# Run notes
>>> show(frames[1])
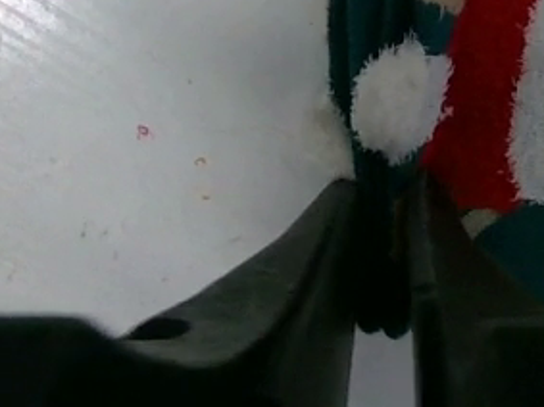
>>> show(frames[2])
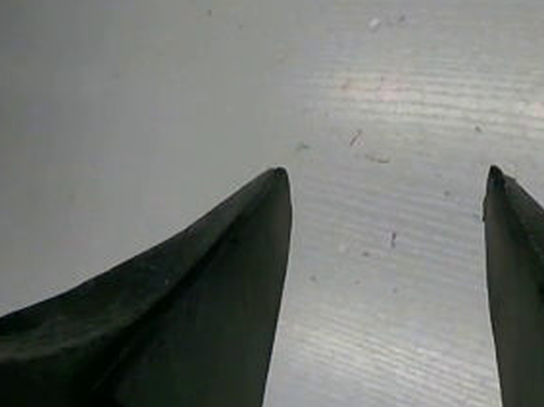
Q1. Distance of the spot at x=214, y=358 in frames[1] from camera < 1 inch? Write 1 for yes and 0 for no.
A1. 0

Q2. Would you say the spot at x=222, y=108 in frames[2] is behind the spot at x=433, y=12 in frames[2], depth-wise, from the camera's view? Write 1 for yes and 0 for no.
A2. 1

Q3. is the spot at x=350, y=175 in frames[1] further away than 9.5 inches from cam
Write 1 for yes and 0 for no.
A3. 0

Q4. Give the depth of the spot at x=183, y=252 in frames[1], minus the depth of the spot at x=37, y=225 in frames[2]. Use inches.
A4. -13.4

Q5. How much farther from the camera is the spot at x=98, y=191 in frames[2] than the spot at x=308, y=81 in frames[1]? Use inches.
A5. 12.7

